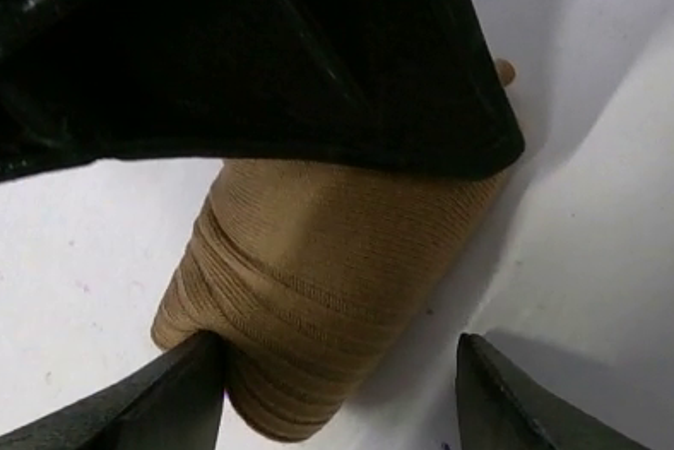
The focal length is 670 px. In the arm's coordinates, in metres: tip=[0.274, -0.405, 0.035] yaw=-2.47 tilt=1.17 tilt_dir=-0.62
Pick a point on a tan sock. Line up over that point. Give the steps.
Tan sock: pixel (313, 260)
Where the gripper would land: (340, 345)
Offset right in the image ≈ 0.006 m, after correcting for the viewing angle (in raw pixels, the point is left of the landing spot)
Offset up in the image ≈ 0.016 m
Image right, in the arm's axes = (cos(yaw), sin(yaw)) = (cos(-2.47), sin(-2.47)) = (-0.783, -0.622)
Image up, in the arm's axes = (-sin(yaw), cos(yaw)) = (0.622, -0.783)
Move = offset right * image right + offset up * image up = 0.006 * (-0.783, -0.622) + 0.016 * (0.622, -0.783) = (0.005, -0.016) m
Target = tip + move = (0.274, -0.405) + (0.005, -0.016) = (0.279, -0.421) m
Length of the move = sqrt(0.005^2 + (-0.016)^2) = 0.017 m
Lined up before the move (within 0.02 m)? 0.017 < 0.02, so yes
